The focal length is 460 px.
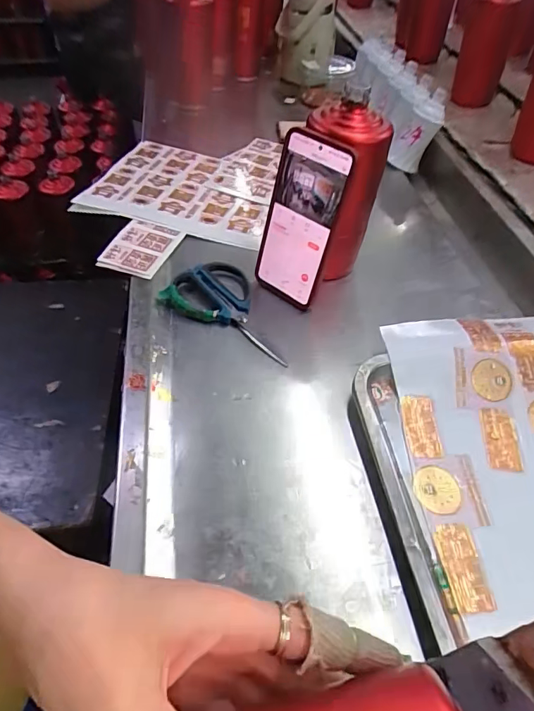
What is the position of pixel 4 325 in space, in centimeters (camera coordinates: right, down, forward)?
(-57.3, -6.5, 101.1)

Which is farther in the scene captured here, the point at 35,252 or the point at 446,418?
the point at 35,252

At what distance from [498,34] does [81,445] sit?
42.86 inches

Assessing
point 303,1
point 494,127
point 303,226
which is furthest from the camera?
point 303,1

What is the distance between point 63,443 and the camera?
0.828 meters

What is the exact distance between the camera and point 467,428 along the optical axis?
41.3cm

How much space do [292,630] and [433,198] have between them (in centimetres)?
73.9

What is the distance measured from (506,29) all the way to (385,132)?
709 mm

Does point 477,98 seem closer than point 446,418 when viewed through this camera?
No

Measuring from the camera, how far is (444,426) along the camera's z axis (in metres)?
0.414

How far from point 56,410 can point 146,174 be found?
0.471 meters

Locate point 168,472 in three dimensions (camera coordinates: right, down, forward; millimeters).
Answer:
(-79, 94, 370)

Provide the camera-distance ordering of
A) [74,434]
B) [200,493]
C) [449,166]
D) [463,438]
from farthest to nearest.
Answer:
[74,434], [449,166], [463,438], [200,493]

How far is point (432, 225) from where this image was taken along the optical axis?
699mm

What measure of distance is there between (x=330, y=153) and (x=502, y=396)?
10.92 inches

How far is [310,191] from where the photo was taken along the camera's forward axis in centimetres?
45.6

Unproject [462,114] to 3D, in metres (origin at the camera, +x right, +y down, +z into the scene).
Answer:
(0.380, -0.468, 0.900)

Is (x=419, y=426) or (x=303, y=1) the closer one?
(x=419, y=426)

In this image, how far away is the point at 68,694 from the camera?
0.528 feet

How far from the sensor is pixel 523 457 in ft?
1.300

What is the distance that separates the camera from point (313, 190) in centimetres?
45.3

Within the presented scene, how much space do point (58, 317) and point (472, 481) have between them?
92.9 centimetres

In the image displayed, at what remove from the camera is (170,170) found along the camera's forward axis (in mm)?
685
